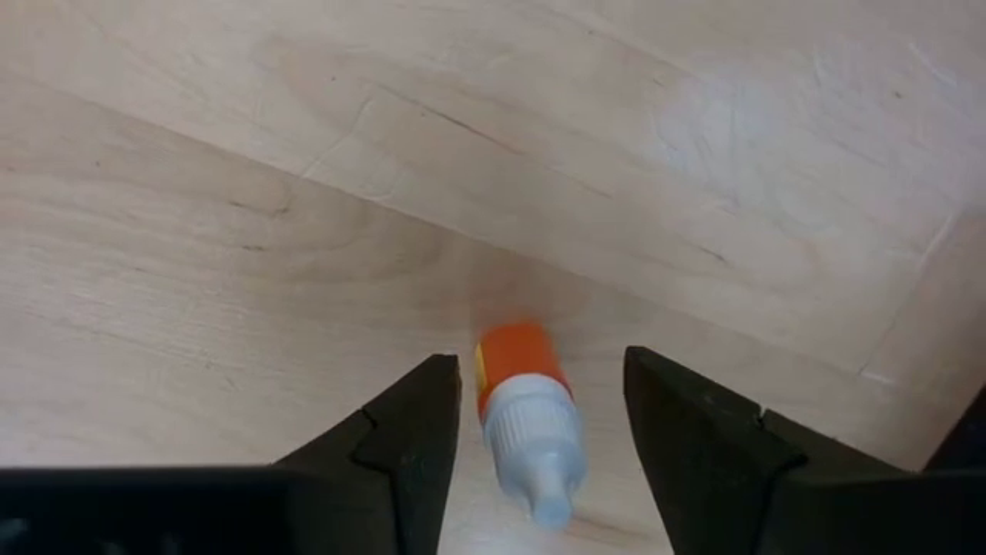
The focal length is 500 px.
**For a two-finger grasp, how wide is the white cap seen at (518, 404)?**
~1.5 cm

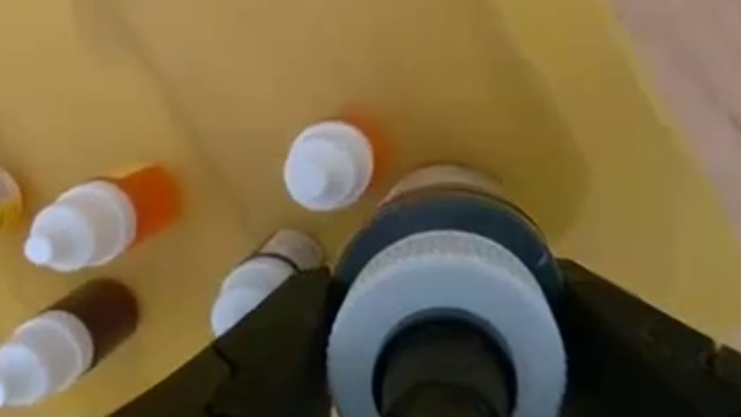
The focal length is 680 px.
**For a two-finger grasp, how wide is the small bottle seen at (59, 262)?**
~1.7 cm

